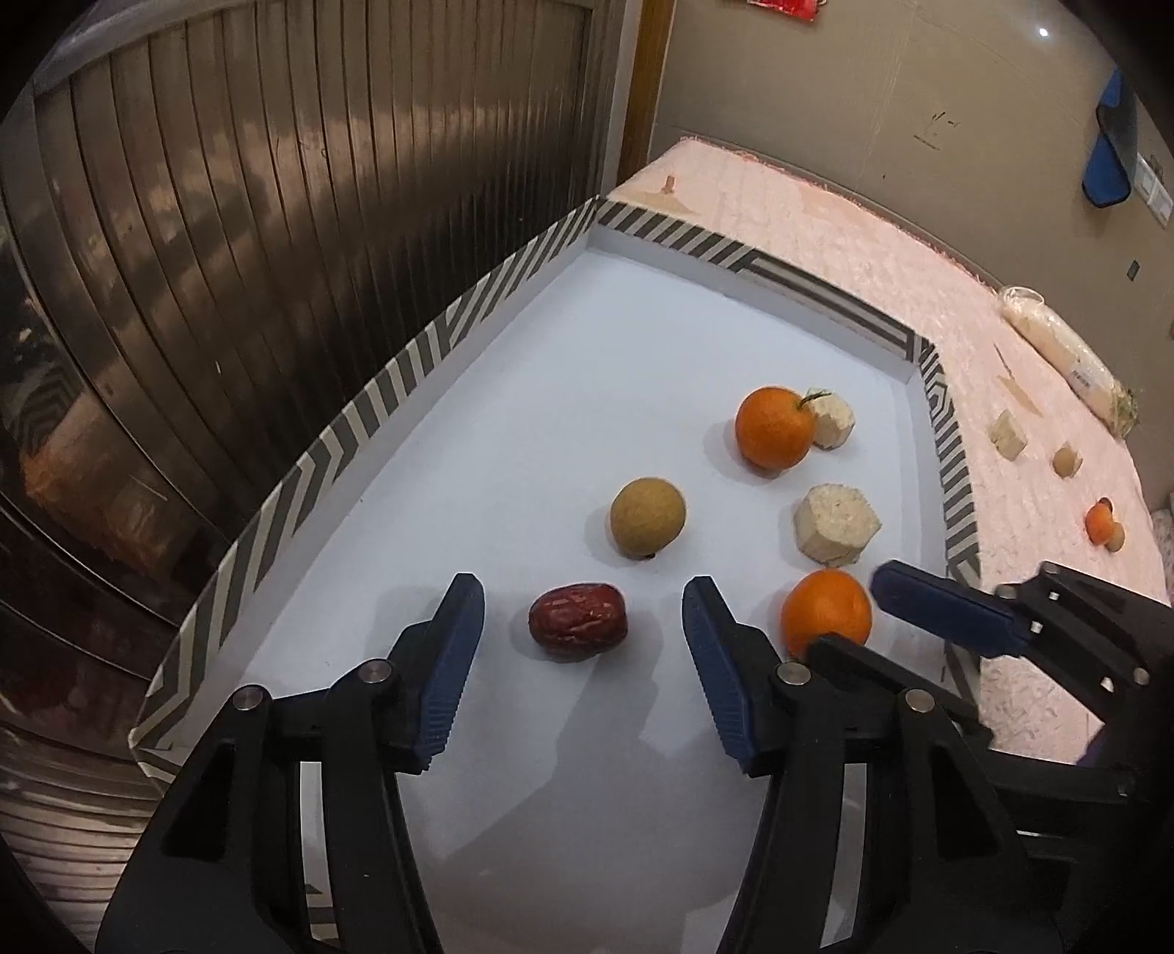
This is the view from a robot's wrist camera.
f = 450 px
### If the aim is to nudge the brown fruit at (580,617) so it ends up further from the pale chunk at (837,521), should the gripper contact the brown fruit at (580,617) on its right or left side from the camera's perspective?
right

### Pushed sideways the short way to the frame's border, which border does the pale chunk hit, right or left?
right

